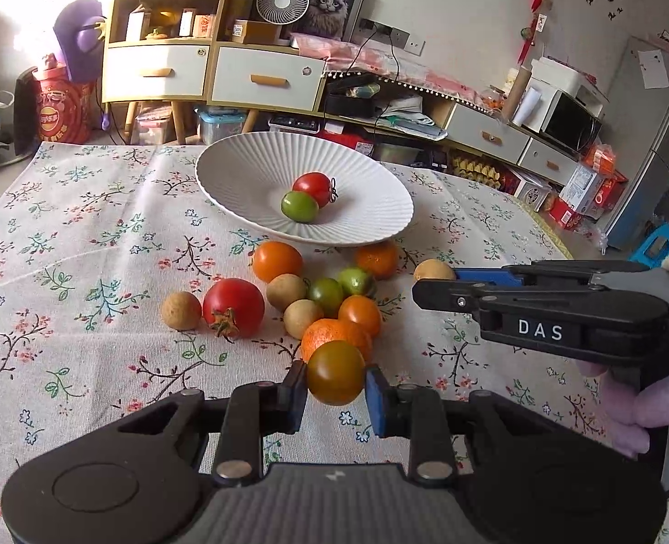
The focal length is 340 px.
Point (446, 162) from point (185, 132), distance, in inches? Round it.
41 in.

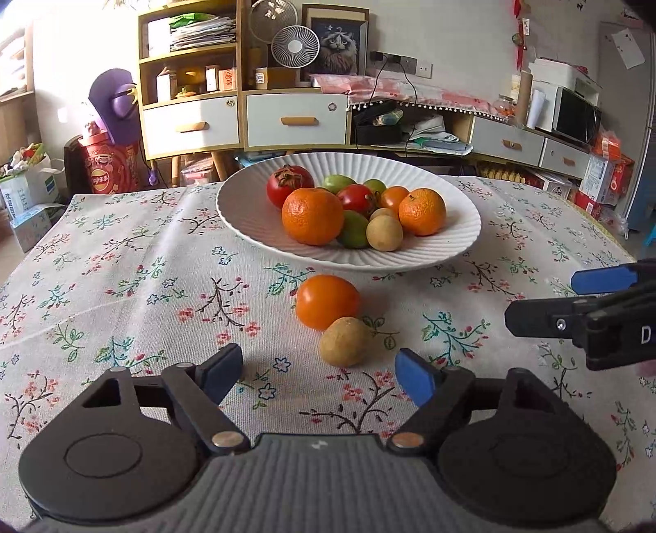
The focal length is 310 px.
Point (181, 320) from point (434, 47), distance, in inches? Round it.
61 in.

